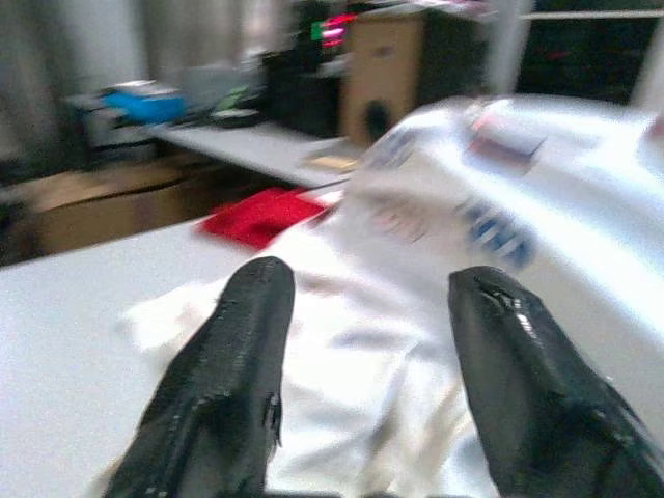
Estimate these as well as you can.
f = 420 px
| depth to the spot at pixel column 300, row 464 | 9.9 inches. |
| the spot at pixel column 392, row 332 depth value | 11.6 inches. |
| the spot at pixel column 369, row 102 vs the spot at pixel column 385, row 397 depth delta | 28.7 inches. |
